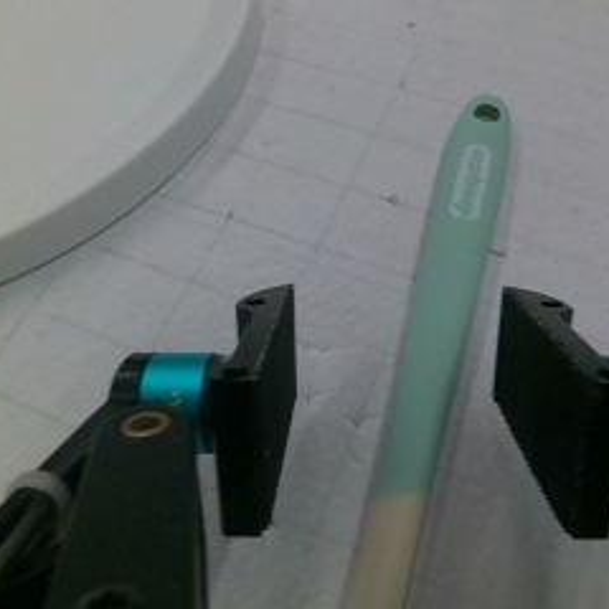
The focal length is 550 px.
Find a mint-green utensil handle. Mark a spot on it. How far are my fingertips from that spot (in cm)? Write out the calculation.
Where the fingertips would meet: pixel (392, 341), depth ≈ 11.4 cm
Mint-green utensil handle: pixel (447, 290), depth ≈ 11.8 cm
Forward = object depth − fingertip depth = 11.8 − 11.4 = 0.4 cm
Right of the fingertips ≈ 1.2 cm
Down from the fingertips ≈ -1.0 cm
Total distance = √(forward² + right² + down²) = √(0.4² + 1.2² + (-1.0)²) = 1.6 cm
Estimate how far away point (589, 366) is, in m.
0.07
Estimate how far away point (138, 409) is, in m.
0.07
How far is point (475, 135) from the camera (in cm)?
14.0
